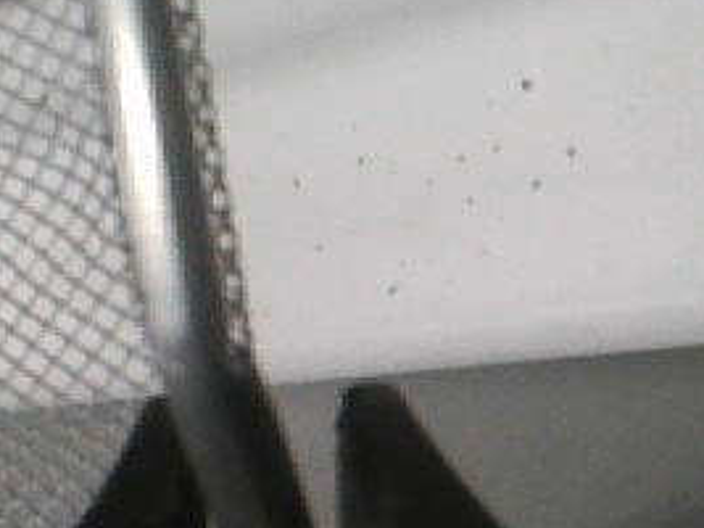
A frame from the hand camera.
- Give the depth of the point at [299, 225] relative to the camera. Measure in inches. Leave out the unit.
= 8.9
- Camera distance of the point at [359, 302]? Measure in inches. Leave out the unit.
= 8.7
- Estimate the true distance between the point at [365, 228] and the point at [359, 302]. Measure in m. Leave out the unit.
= 0.013
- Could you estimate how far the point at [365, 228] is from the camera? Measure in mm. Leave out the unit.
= 220
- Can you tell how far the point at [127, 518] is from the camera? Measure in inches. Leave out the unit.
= 3.6
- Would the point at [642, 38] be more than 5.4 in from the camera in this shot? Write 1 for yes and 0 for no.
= 1
